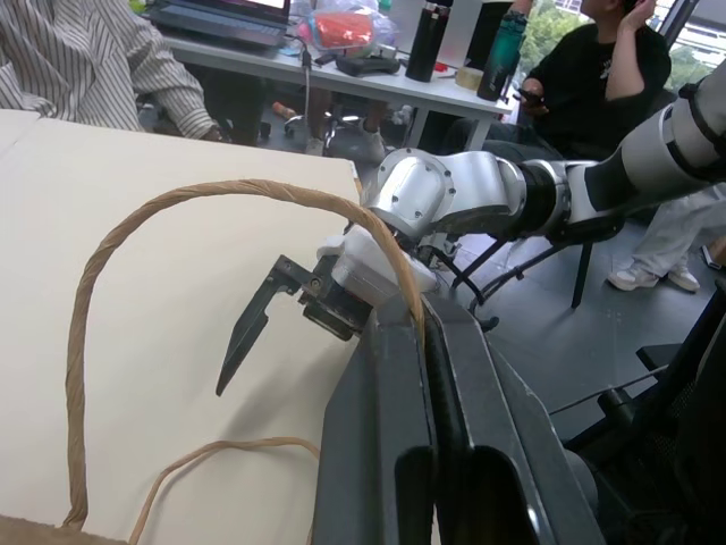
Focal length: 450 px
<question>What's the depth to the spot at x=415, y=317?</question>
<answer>8.0 cm</answer>
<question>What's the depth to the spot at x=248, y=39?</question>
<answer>107.4 cm</answer>
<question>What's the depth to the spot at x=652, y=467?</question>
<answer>58.1 cm</answer>
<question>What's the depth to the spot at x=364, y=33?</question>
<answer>116.4 cm</answer>
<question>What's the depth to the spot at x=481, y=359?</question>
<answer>6.9 cm</answer>
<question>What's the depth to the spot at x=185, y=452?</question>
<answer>29.2 cm</answer>
